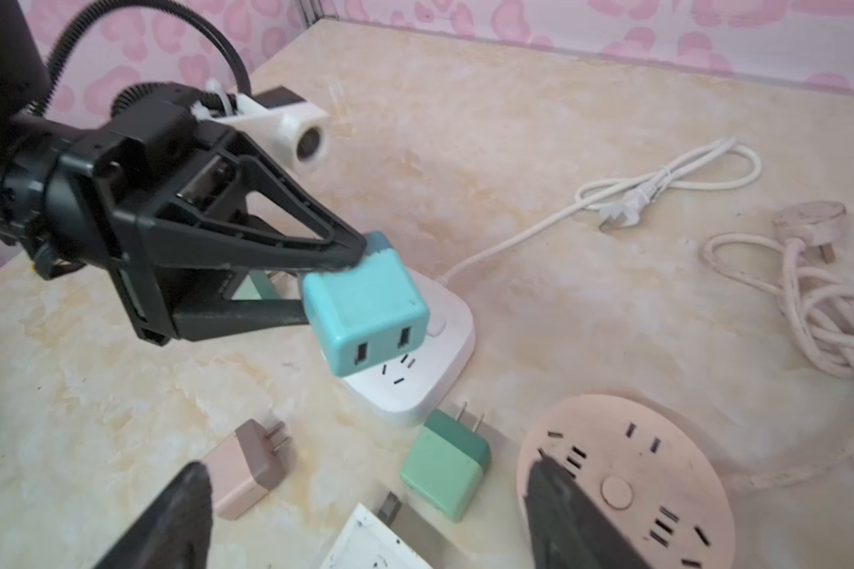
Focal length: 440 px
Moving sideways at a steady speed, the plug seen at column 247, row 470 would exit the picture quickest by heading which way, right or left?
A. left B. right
A

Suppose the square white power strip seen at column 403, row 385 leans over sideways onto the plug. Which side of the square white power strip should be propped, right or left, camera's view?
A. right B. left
B

